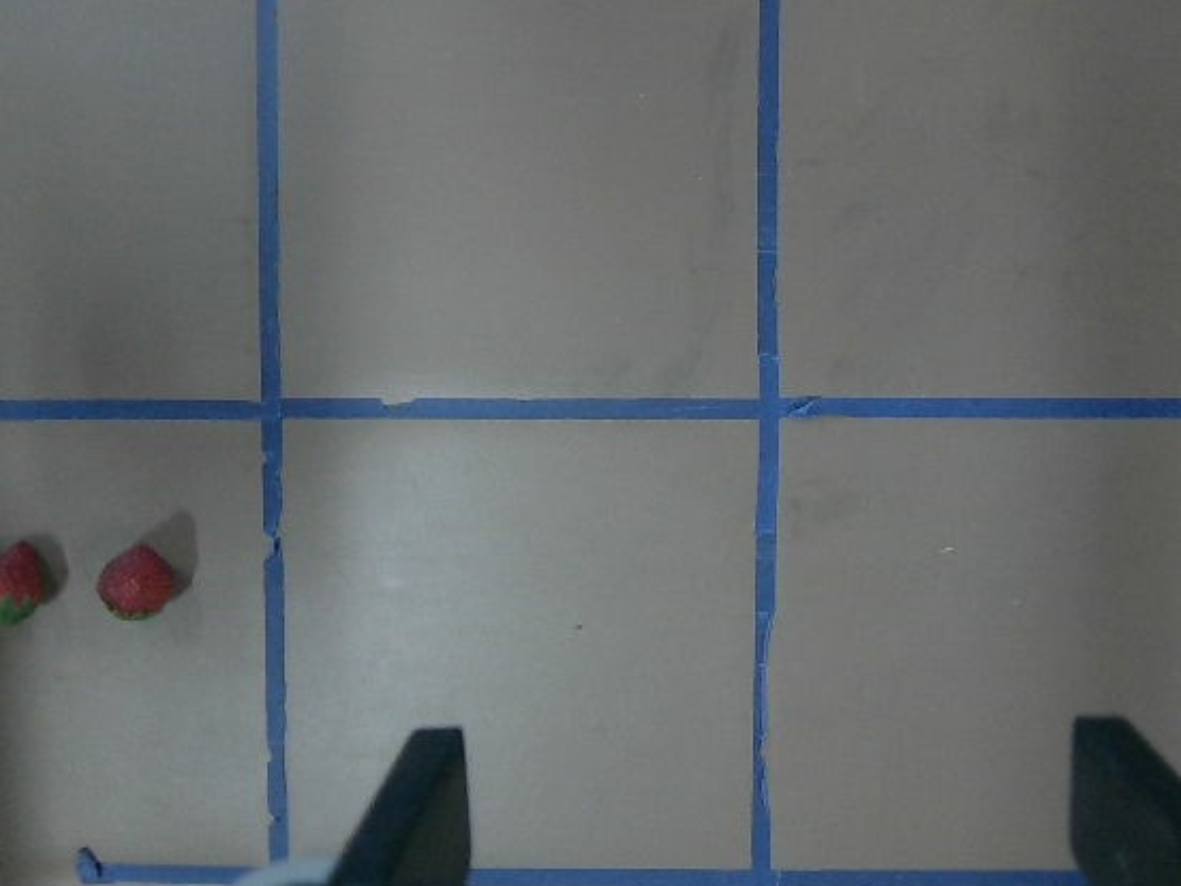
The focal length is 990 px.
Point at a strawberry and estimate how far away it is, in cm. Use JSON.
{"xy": [135, 587], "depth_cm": 46.5}
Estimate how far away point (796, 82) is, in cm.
47.9
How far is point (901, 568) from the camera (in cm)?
49.0
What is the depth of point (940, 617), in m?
0.49
